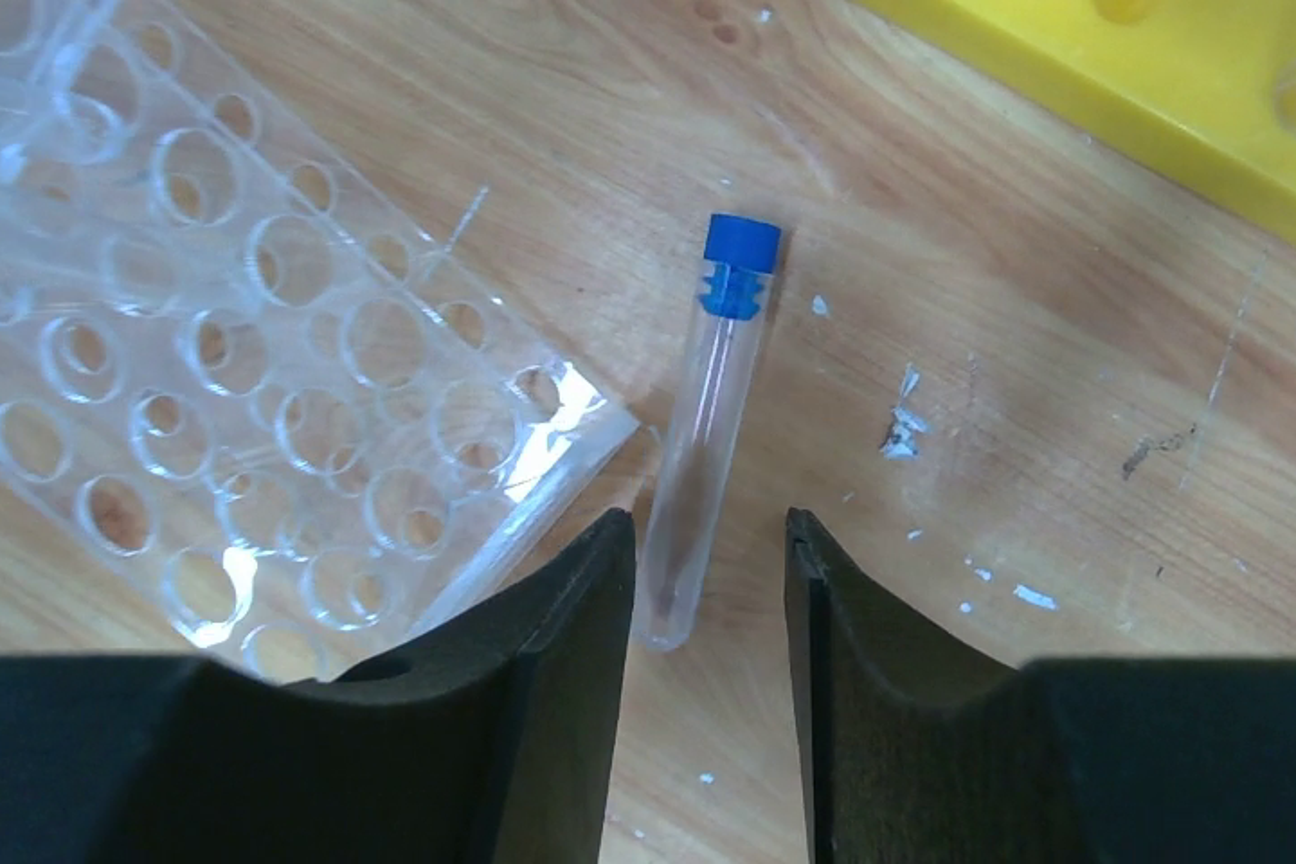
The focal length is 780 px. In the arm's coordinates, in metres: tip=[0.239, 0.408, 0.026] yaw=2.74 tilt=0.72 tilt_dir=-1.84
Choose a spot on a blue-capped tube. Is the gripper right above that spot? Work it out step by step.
Blue-capped tube: at (704, 423)
Going straight down, the gripper lands at: (712, 522)
Error right in the image ≈ -0.001 m
Error up in the image ≈ 0.020 m
Image right, in the arm's axes = (cos(yaw), sin(yaw)) = (cos(2.74), sin(2.74)) = (-0.920, 0.391)
Image up, in the arm's axes = (-sin(yaw), cos(yaw)) = (-0.391, -0.920)
Move = error right × image right + error up × image up = -0.001 × (-0.920, 0.391) + 0.020 × (-0.391, -0.920) = (-0.007, -0.019) m
Target = tip + move = (0.239, 0.408) + (-0.007, -0.019) = (0.232, 0.389) m
Length of the move = √((-0.007)² + (-0.019)²) = 0.02025 m
Lined up (within 0.02 m)? 0.02025 ≥ 0.02, so no
